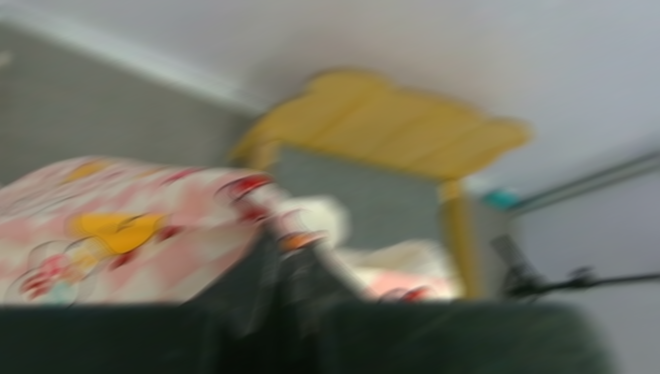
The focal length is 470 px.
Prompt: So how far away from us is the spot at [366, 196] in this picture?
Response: 726 mm.

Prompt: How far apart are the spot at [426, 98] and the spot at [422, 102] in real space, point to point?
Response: 14 mm.

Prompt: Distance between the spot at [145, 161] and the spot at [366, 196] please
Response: 331 mm.

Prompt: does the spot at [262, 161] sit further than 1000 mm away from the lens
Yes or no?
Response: No.

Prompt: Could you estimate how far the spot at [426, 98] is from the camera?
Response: 580 mm.

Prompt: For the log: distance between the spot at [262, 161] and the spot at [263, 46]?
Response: 163 mm.

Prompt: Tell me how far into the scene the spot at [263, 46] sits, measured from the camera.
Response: 644 mm.

